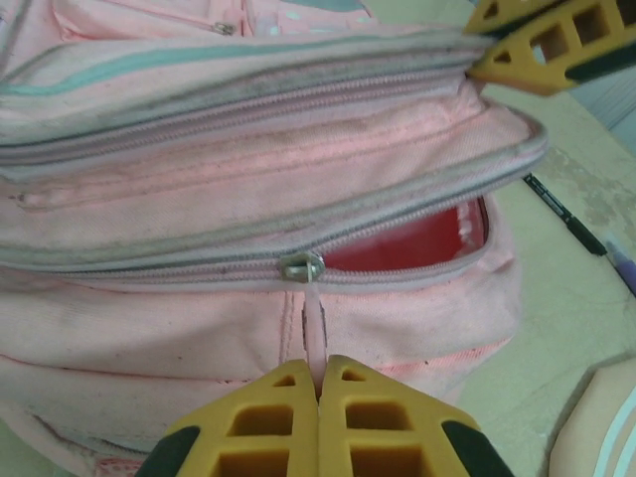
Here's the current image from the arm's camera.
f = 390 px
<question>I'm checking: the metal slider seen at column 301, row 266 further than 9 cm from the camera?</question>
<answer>yes</answer>
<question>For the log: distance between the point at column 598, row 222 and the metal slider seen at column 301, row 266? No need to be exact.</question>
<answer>about 44 cm</answer>
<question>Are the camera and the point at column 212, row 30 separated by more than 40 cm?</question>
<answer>no</answer>
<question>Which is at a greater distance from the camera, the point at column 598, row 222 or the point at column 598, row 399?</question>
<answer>the point at column 598, row 222</answer>
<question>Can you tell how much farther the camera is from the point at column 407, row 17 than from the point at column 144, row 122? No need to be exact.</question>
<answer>about 44 cm</answer>
